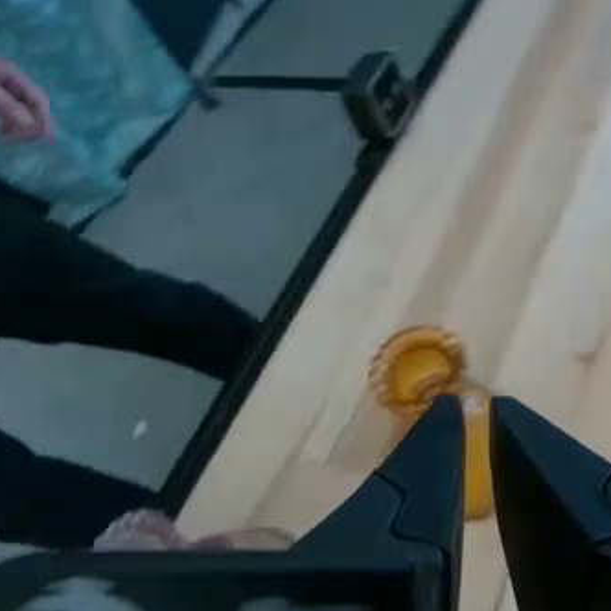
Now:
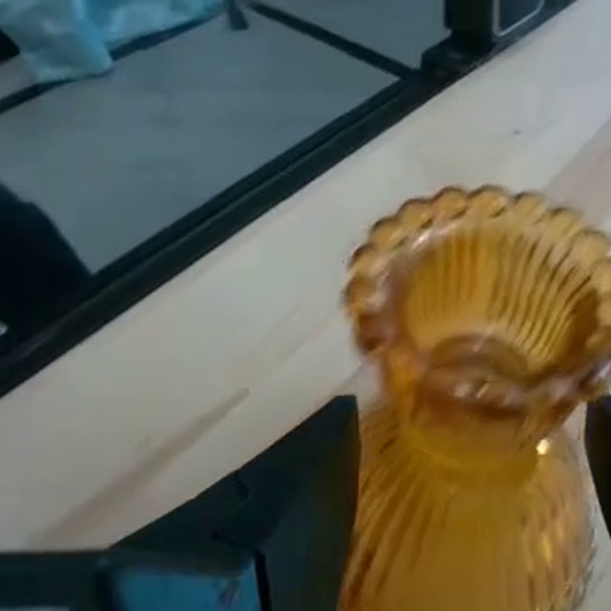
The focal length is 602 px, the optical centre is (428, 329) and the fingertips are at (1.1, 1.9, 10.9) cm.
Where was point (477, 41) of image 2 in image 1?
[383, 142]
